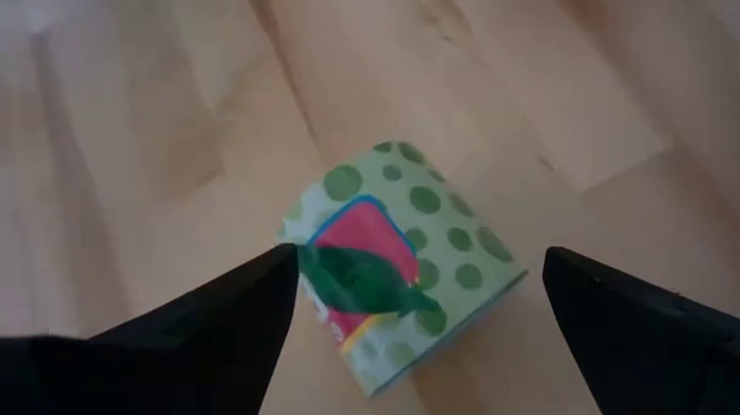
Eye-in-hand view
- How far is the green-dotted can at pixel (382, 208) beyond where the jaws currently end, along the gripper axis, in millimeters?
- 9mm.
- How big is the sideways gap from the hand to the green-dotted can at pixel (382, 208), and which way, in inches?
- Left by 0.5in.
